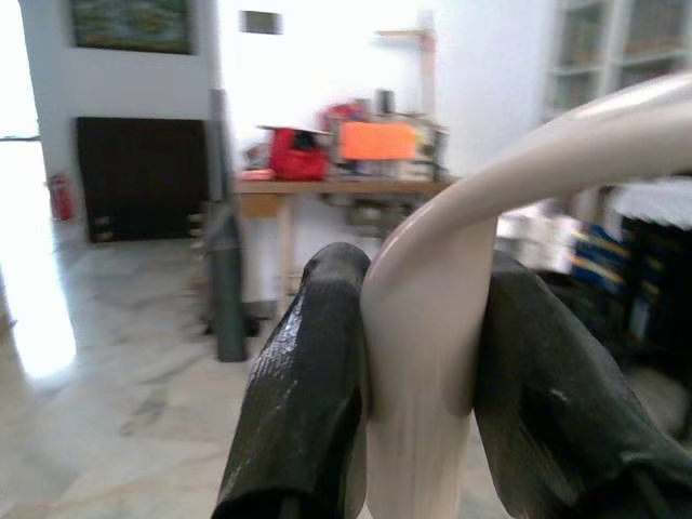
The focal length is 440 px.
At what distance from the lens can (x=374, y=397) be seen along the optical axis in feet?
0.251

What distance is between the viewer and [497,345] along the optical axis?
2.63 inches

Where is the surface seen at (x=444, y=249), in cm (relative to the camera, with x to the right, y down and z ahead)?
(1.3, 0.0, 6.1)

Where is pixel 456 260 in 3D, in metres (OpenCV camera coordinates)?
(0.015, 0.001, 0.062)

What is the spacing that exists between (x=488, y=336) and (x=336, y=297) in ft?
0.083

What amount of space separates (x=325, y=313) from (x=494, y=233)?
28mm

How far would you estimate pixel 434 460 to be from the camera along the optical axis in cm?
8.2

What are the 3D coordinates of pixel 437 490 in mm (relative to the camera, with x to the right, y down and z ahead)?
(17, 48, 86)

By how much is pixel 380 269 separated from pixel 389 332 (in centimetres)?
1.0

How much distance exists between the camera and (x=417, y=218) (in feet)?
0.204

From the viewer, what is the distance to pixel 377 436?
81 mm

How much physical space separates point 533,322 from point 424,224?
0.022 metres

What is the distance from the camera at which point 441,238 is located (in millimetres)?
61

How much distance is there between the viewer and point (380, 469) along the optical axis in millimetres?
86

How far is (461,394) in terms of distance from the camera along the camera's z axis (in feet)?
0.247

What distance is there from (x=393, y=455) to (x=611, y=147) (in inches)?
2.51

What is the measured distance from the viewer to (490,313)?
0.229ft

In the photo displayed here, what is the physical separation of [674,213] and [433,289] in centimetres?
132.4
